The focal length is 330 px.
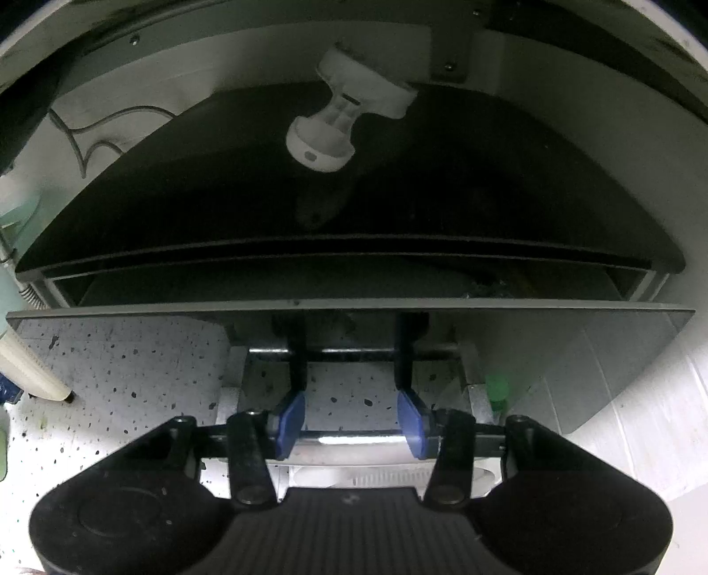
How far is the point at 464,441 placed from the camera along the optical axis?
7.5 centimetres

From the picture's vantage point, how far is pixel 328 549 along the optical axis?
0.043 meters

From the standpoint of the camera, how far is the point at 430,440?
3.35 inches

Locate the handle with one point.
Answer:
[354, 438]

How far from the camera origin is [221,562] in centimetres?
4.0

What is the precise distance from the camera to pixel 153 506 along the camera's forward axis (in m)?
0.049

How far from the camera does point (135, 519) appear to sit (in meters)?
0.044

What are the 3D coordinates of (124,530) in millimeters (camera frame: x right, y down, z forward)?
(-42, 38, 39)

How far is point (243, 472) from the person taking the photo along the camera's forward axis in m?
0.063

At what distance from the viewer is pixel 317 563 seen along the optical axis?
0.041 metres

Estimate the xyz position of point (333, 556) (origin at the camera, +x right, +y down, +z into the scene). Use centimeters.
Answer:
(-0.3, 3.6, 4.2)
